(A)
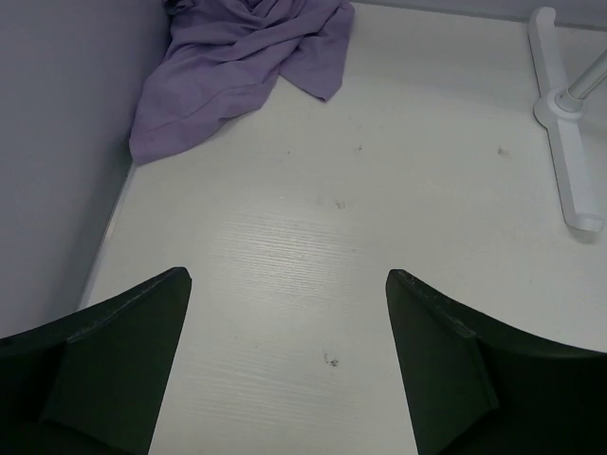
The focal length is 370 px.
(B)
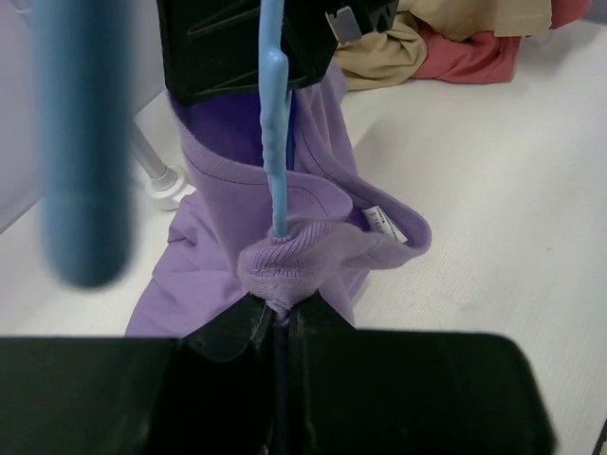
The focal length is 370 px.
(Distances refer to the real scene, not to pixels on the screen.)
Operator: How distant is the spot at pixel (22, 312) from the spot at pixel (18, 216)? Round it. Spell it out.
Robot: Seventeen centimetres.
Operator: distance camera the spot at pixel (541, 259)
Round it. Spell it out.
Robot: Thirty-seven centimetres.
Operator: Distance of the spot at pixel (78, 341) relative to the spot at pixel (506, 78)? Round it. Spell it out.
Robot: Fifty-nine centimetres.
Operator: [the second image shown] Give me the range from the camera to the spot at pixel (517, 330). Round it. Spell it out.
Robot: Thirty-four centimetres.
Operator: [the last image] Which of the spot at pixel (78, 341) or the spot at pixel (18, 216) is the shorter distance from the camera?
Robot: The spot at pixel (78, 341).
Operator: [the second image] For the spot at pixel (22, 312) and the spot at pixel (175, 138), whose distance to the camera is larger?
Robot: The spot at pixel (175, 138).
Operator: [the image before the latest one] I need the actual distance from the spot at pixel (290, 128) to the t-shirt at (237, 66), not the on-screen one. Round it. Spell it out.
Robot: Thirteen centimetres.
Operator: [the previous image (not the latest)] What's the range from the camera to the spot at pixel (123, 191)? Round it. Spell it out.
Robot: Forty-seven centimetres.
